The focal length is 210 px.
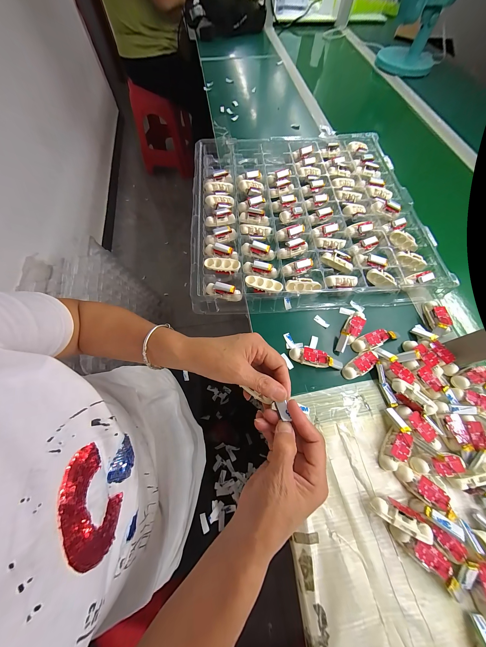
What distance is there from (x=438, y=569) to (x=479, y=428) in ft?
0.569

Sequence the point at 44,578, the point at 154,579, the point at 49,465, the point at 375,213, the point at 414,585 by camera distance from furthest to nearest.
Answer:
the point at 375,213, the point at 154,579, the point at 414,585, the point at 49,465, the point at 44,578

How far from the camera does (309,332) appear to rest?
0.354 meters

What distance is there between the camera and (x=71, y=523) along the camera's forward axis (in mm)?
174

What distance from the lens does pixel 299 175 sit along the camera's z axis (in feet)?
1.551

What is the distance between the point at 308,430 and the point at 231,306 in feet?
0.735

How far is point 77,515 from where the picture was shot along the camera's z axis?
179 mm

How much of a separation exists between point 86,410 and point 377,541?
372 mm

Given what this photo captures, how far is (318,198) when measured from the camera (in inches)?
17.48

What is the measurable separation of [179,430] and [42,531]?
20.6cm

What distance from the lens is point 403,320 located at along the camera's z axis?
1.200ft

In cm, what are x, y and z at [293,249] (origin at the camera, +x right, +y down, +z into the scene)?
(9.7, -14.3, 40.0)

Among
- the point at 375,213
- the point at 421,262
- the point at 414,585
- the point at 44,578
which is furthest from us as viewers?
the point at 375,213

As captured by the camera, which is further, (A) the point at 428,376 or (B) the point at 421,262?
(B) the point at 421,262

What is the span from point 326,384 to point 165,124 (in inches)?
83.80

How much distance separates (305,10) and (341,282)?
1.457m

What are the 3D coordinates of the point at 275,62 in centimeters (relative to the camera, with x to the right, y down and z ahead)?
(12.1, -98.1, 78.1)

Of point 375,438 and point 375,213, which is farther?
point 375,213

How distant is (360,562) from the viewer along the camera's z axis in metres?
0.239

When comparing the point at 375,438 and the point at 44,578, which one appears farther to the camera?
the point at 375,438

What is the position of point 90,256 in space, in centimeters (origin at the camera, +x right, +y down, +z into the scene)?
(-57.7, -25.5, 78.6)

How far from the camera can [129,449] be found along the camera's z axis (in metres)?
0.244

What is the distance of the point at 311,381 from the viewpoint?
32.4 cm
